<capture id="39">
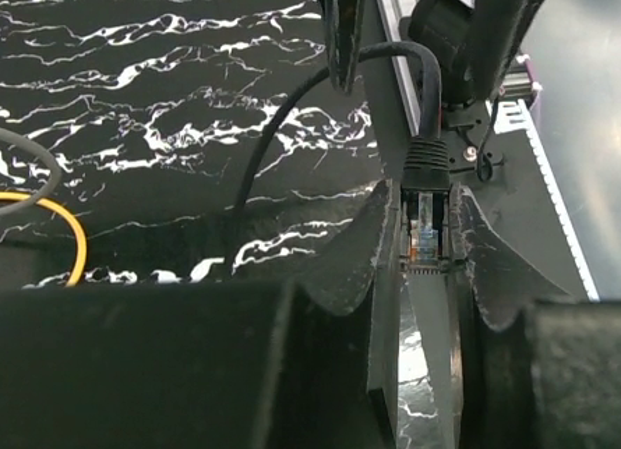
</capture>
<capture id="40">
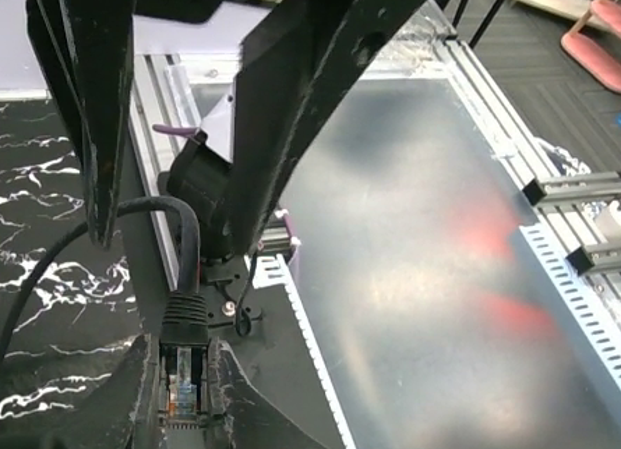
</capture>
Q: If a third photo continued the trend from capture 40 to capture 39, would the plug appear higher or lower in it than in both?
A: Higher.
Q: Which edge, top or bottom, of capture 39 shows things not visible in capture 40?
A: Bottom.
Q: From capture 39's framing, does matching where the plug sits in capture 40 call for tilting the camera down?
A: No.
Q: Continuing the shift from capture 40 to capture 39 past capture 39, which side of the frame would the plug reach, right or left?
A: Right.
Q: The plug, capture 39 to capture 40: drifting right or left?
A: Left.
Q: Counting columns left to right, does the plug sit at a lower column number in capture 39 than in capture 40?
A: No.
